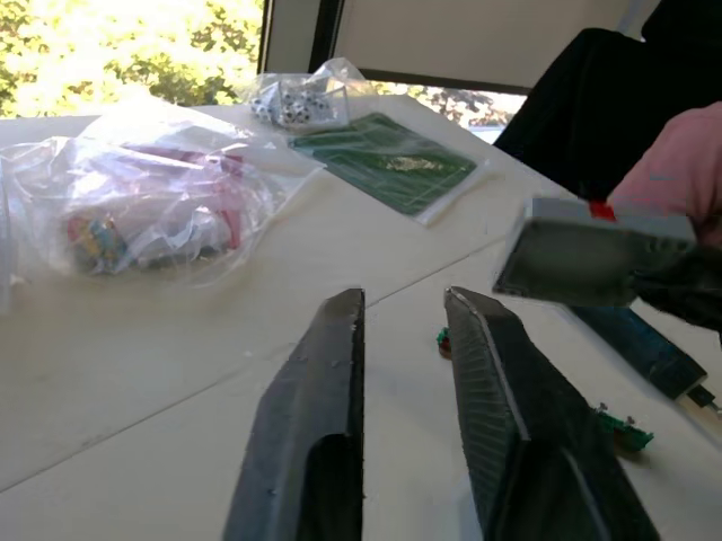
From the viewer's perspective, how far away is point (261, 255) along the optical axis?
374 millimetres

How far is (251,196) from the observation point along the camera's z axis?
42.3 cm

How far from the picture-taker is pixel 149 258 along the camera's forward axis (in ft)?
1.030

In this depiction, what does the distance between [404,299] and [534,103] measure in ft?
2.275

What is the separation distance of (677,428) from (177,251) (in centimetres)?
42.9

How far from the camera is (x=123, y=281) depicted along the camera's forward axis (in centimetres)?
31.7

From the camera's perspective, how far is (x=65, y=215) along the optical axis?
32.2 centimetres

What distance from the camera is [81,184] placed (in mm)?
352

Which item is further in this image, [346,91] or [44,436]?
[346,91]

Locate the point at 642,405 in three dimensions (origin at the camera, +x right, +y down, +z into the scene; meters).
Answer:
(0.240, 0.116, 0.376)

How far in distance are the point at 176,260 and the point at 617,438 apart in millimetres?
354

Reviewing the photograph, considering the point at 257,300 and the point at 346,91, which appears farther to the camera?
the point at 346,91

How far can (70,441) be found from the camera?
0.779ft

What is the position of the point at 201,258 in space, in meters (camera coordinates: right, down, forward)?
(-0.123, -0.009, 0.338)

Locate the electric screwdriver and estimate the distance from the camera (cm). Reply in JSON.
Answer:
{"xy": [637, 346], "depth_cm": 39.5}

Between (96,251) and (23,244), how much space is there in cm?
4.5

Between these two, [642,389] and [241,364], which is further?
[642,389]

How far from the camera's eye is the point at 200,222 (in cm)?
35.7
